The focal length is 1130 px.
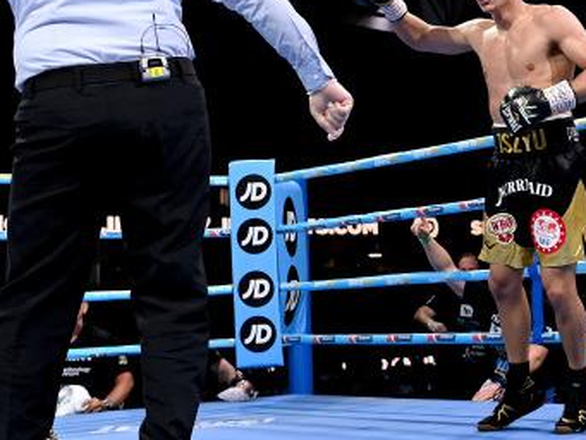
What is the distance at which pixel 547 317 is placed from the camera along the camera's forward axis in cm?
587

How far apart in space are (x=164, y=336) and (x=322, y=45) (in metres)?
7.22

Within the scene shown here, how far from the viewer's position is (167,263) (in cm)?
166

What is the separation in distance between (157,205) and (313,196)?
8.32 metres

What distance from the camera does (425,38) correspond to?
342 centimetres

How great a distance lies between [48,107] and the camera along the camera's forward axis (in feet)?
5.35

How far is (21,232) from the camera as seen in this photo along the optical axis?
1.66m

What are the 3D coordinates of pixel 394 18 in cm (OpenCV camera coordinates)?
(31, -61, 340)

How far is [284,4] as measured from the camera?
182 centimetres

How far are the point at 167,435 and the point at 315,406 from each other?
7.90 feet

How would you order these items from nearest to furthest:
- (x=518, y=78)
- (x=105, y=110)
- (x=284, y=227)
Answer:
(x=105, y=110), (x=518, y=78), (x=284, y=227)

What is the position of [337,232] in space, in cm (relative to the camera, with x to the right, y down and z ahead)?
(37, 11, 946)

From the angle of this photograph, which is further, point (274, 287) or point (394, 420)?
point (274, 287)

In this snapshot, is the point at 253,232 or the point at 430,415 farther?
the point at 253,232

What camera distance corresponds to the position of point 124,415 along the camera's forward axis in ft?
13.4

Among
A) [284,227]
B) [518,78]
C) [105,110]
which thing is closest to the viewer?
[105,110]

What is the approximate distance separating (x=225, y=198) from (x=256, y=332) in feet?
14.0

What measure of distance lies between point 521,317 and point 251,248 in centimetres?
152

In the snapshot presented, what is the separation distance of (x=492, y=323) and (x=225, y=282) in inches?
142

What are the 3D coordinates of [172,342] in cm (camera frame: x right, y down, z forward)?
(-17, 18, 165)

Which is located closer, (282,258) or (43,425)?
(43,425)

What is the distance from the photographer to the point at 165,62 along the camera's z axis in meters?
1.67

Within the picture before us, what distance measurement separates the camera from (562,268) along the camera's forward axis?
296cm
